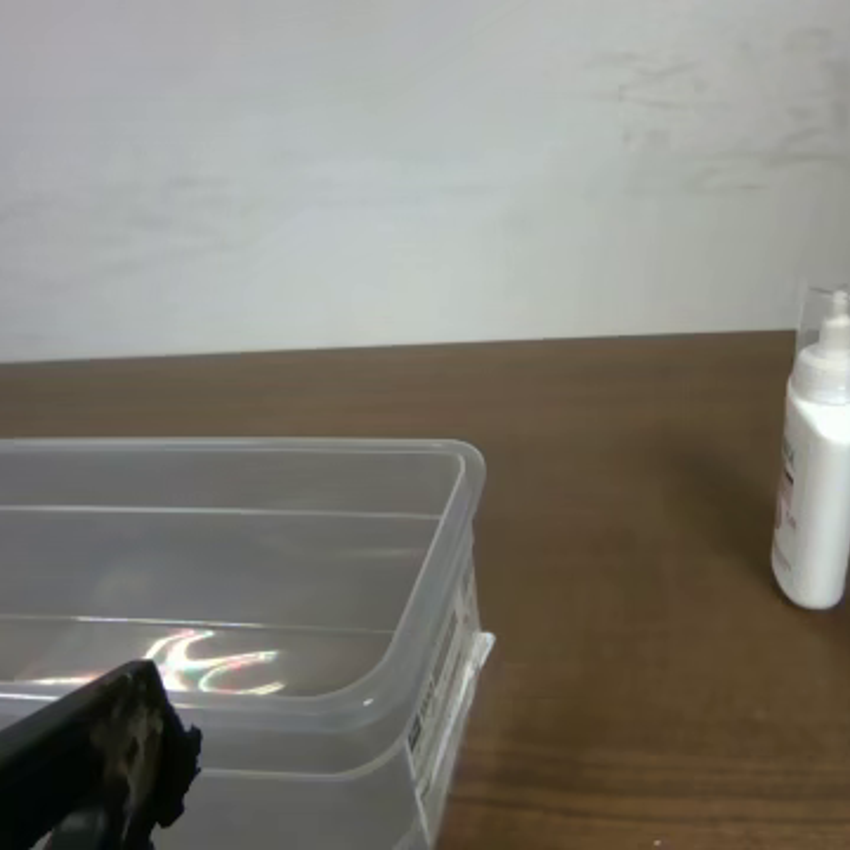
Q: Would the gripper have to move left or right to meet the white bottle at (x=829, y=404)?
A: Right.
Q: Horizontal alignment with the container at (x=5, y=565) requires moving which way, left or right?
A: Left.
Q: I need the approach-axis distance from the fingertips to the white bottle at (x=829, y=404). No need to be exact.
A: 20 cm.
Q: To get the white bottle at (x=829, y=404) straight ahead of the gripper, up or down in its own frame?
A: Down.
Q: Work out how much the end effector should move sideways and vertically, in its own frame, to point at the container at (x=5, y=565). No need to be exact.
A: 25 cm left, then 14 cm down.
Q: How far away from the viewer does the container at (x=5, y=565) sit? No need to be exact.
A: 35 cm.
